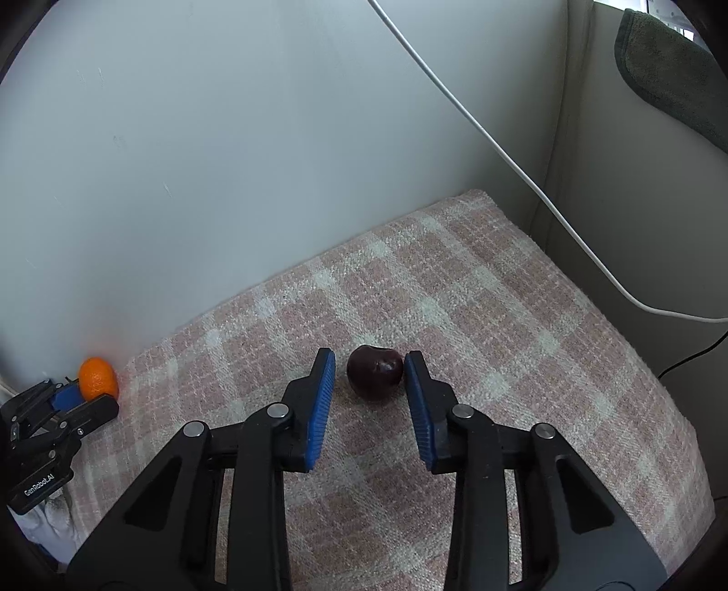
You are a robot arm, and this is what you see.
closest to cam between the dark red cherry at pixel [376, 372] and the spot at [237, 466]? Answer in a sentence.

Looking at the dark red cherry at pixel [376, 372] and the spot at [237, 466], what sits nearer the lens is the spot at [237, 466].

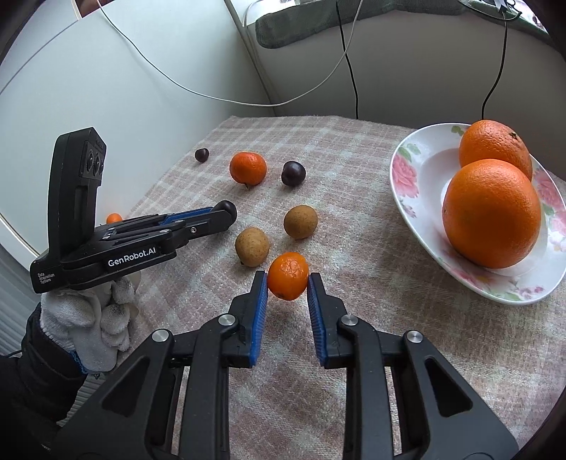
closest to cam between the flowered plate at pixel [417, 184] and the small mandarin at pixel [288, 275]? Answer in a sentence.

Looking at the flowered plate at pixel [417, 184] and the small mandarin at pixel [288, 275], what sits nearer the lens is the small mandarin.

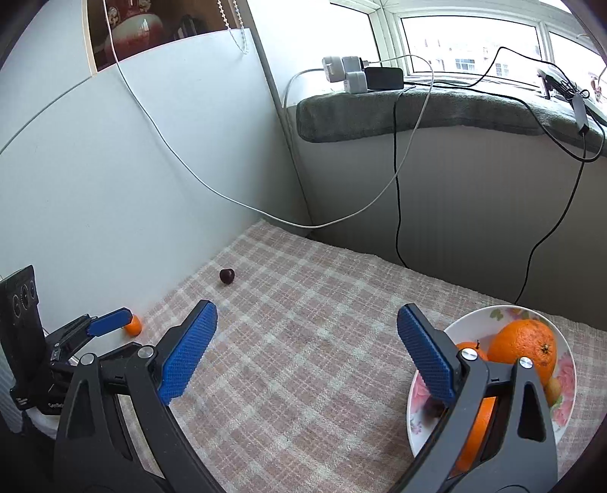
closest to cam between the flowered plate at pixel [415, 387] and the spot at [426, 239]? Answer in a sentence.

Looking at the flowered plate at pixel [415, 387] and the spot at [426, 239], what sits nearer the lens is the flowered plate at pixel [415, 387].

